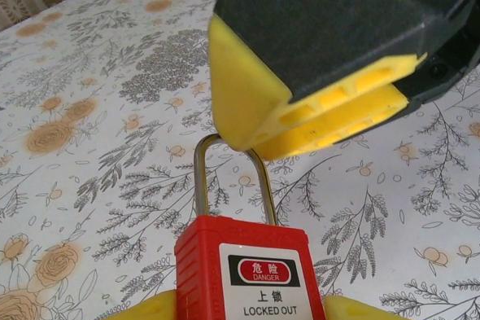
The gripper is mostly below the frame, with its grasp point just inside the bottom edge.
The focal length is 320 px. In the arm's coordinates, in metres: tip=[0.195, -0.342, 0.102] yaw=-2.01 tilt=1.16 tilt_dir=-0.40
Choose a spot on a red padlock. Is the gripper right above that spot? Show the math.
Red padlock: pixel (255, 309)
Going straight down, the gripper lands at: (259, 312)
Gap right in the picture: about 0.000 m
Gap up in the picture: about -0.004 m
Picture right, in the arm's axes = (cos(yaw), sin(yaw)) = (cos(-2.01), sin(-2.01)) = (-0.425, -0.905)
Picture up, in the arm's axes = (-sin(yaw), cos(yaw)) = (0.905, -0.425)
Move = gap right * picture right + gap up * picture up = 0.000 * (-0.425, -0.905) + (-0.004) * (0.905, -0.425) = (-0.004, 0.002) m
New position = tip + move = (0.195, -0.342) + (-0.004, 0.002) = (0.191, -0.340) m
Distance to move = sqrt((-0.004)^2 + 0.002^2) = 0.004 m
Lined up (within 0.02 m)? 0.004 < 0.02, so yes
